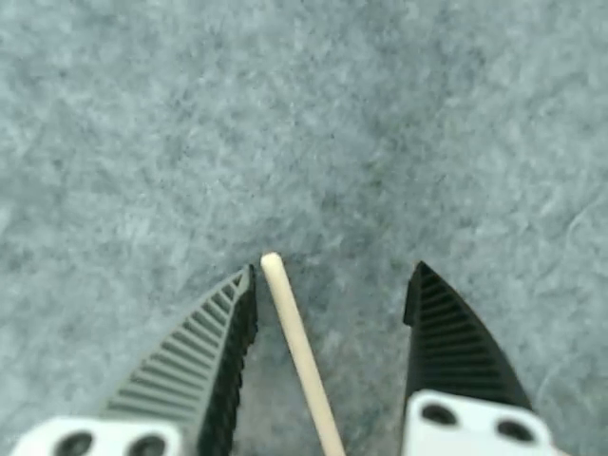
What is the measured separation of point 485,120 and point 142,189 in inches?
4.29

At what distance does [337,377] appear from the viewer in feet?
0.45

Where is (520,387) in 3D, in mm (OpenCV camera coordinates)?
(42, 30, 84)

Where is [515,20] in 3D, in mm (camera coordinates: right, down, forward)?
(68, -68, 138)

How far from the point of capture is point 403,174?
136 millimetres

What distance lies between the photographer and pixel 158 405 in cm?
8.2

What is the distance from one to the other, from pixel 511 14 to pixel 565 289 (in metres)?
0.10

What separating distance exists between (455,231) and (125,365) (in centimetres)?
11.0

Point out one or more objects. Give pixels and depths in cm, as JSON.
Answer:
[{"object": "grey table", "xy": [285, 115], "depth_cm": 12.6}]

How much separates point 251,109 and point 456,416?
9.3 centimetres

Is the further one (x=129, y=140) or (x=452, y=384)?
(x=129, y=140)

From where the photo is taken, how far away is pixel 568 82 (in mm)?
145

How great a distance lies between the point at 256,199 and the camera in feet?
0.42

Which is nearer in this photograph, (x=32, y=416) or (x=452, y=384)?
(x=452, y=384)

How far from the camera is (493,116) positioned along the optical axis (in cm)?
14.0

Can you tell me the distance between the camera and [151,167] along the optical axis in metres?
0.12

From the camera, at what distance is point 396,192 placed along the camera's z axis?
0.14 m
